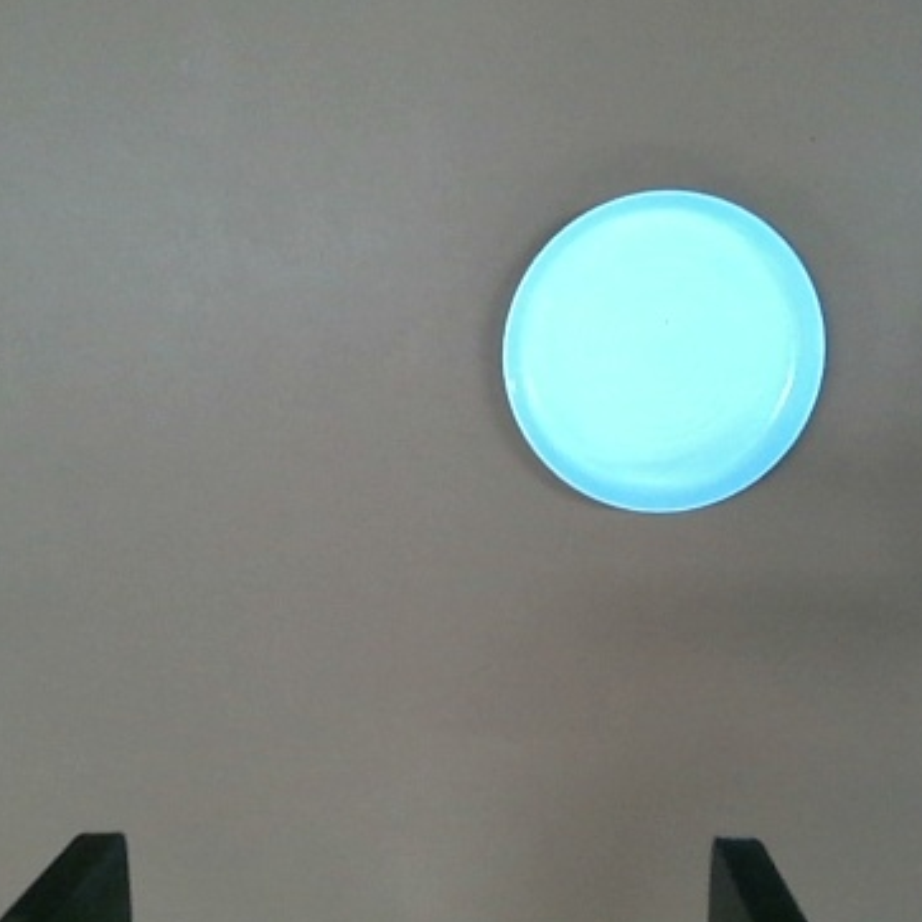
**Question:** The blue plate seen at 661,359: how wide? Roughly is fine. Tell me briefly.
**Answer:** About 7 in.

